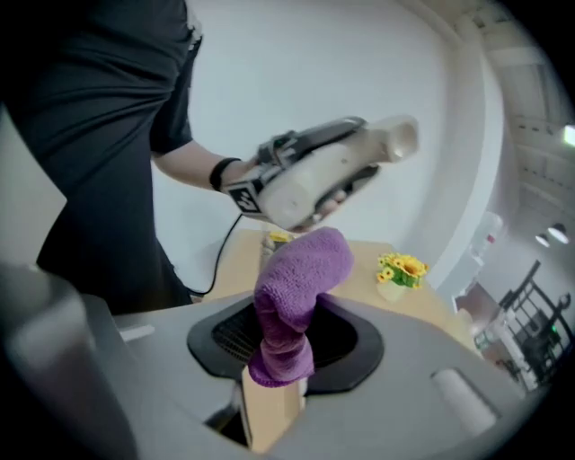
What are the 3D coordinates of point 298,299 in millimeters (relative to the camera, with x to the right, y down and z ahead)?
(6, 42, 72)

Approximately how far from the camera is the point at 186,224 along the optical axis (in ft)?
2.271

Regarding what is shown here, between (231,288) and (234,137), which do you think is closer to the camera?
(231,288)

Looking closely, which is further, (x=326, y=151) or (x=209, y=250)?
(x=209, y=250)

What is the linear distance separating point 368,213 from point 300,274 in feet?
2.732

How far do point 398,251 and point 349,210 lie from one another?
629mm

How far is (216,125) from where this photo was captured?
51.4 cm

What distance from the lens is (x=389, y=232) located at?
0.823 meters

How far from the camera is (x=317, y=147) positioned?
14.1 cm

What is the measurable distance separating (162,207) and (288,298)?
953 millimetres

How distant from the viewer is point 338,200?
0.161m

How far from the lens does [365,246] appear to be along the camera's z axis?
75.7 centimetres

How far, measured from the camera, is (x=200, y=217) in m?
0.681

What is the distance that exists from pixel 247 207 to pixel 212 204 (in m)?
0.590

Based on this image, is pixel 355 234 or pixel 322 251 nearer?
pixel 322 251

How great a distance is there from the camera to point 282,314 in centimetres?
7.0

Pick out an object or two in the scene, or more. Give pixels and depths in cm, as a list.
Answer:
- cloth [296, 288]: 7.4 cm
- handset [338, 165]: 13.3 cm

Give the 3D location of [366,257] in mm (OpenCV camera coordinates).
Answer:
(412, 163, 655)
